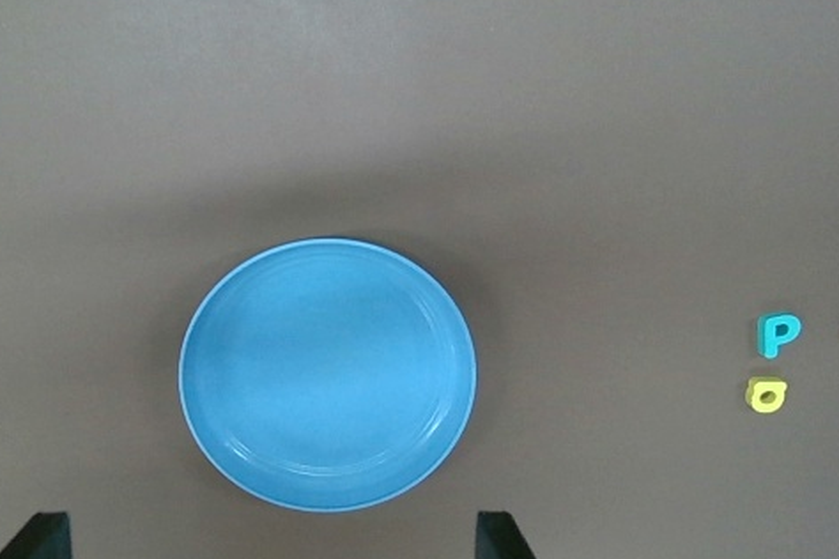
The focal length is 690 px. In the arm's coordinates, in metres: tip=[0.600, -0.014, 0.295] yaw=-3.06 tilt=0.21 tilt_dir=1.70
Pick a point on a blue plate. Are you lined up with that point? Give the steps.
Blue plate: at (326, 358)
Going straight down, the gripper lands at: (297, 229)
Error right in the image ≈ 0.018 m
Error up in the image ≈ -0.089 m
Image right, in the arm's axes = (cos(yaw), sin(yaw)) = (cos(-3.06), sin(-3.06)) = (-0.997, -0.082)
Image up, in the arm's axes = (-sin(yaw), cos(yaw)) = (0.082, -0.997)
Move = error right · image right + error up · image up = 0.018 · (-0.997, -0.082) + (-0.089) · (0.082, -0.997) = (-0.025, 0.087) m
Target = tip + move = (0.600, -0.014) + (-0.025, 0.087) = (0.575, 0.073) m
Length of the move = √((-0.025)² + 0.087²) = 0.091 m
Lined up (within 0.02 m)? 0.091 ≥ 0.02, so no
